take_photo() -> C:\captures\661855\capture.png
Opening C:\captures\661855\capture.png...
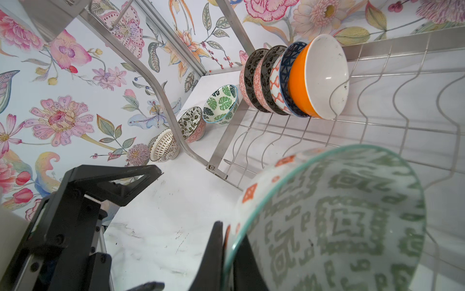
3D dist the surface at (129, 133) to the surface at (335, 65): 689 millimeters
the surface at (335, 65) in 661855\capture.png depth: 267 millimeters
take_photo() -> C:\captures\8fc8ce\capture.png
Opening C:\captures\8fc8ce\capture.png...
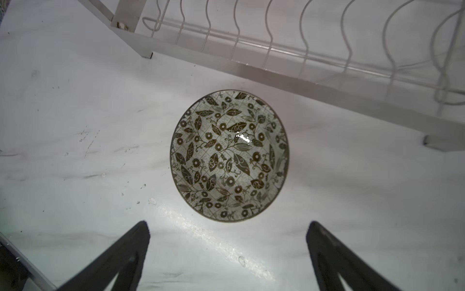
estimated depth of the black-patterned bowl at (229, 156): 204 millimeters
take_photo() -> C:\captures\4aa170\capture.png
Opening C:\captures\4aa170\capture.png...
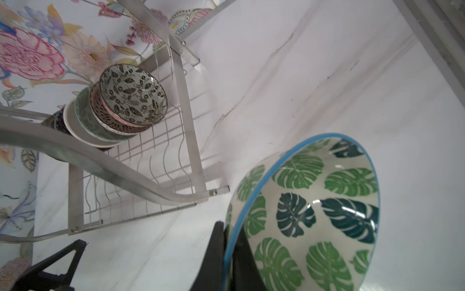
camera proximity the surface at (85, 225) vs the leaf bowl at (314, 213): the leaf bowl at (314, 213)
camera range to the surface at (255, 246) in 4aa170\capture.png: 121 millimeters
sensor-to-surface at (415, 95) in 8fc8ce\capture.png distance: 175 millimeters
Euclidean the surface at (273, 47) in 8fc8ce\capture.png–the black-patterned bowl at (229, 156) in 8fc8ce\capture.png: 147 millimeters
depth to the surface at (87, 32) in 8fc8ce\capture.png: 302 millimeters
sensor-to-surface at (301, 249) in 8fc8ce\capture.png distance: 183 millimeters
